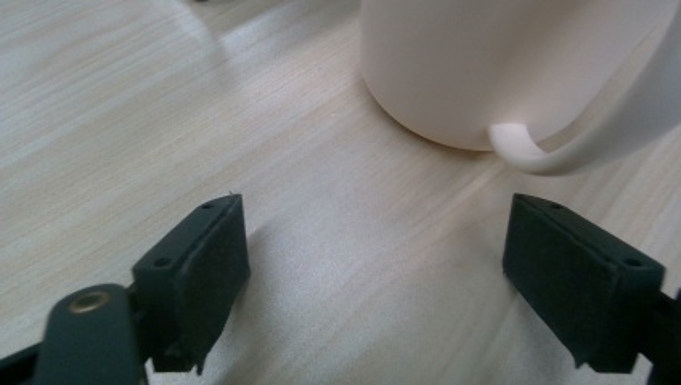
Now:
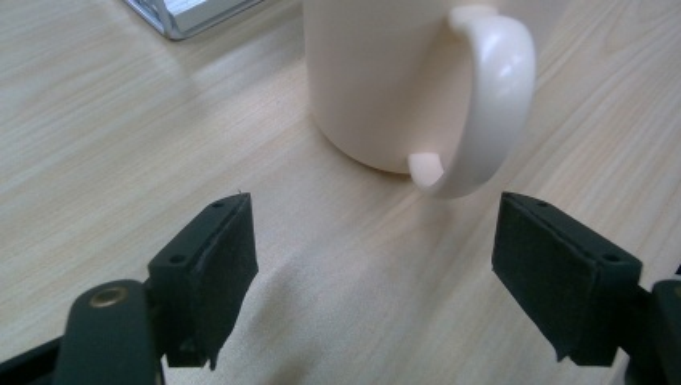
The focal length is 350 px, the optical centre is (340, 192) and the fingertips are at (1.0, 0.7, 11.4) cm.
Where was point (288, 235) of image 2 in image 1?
[339, 219]
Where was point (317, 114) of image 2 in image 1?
[369, 79]
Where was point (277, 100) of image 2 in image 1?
[318, 66]
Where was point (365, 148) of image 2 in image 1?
[433, 118]
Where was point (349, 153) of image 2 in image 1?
[408, 125]
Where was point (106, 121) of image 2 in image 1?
[125, 86]
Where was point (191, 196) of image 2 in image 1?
[223, 173]
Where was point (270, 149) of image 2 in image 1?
[314, 121]
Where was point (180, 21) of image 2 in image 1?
out of view
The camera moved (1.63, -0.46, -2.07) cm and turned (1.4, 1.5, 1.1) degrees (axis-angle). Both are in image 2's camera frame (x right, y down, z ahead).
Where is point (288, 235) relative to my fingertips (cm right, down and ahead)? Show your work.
Match in image 1: (339, 219)
Lens distortion: small
Without the rotation = (339, 219) rotated by (-1.4, -1.5, -1.1) degrees = (330, 228)
Parallax in x = 330 - 288 = 42 px
Pixels from centre = 330 - 340 = -10 px
Depth = (focal length * move right - pixels from centre * move ahead) / parallax = (350 * 1.63 - (-10) * (-2.07)) / 42 = (570.5 - 20.7) / 42 = 549.8 / 42 = 13.1 cm
Right of the camera = (x - centre x) * depth / focal length = (288 - 340) * 13.1 / 350 = -1.9 cm
Down from the camera = (y - centre y) * depth / focal length = (235 - 192) * 13.1 / 350 = 1.6 cm
Offset = (right, down, depth) - fingertips = (-1.9, 1.6, 13.1) - (1.0, 0.7, 11.4) = (-2.9, 0.9, 1.7) cm
Between the fingers? maybe
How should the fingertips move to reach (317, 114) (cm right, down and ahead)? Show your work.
Match in image 1: (369, 79)
Lens distortion: small
Without the rotation = (369, 79) rotated by (-1.4, -1.5, -1.1) degrees = (358, 88)
Parallax in x = 358 - 317 = 41 px
Pixels from centre = 358 - 340 = 18 px
Depth = (focal length * move right - pixels from centre * move ahead) / parallax = (350 * 1.63 - 18 * (-2.07)) / 41 = (570.5 - (-37.26)) / 41 = 607.76 / 41 = 14.8 cm
Right of the camera = (x - centre x) * depth / focal length = (317 - 340) * 14.8 / 350 = -1.0 cm
Down from the camera = (y - centre y) * depth / focal length = (114 - 192) * 14.8 / 350 = -3.3 cm
Offset = (right, down, depth) - fingertips = (-1.0, -3.3, 14.8) - (1.0, 0.7, 11.4) = (-2.0, -4.0, 3.4) cm
Between the fingers? no
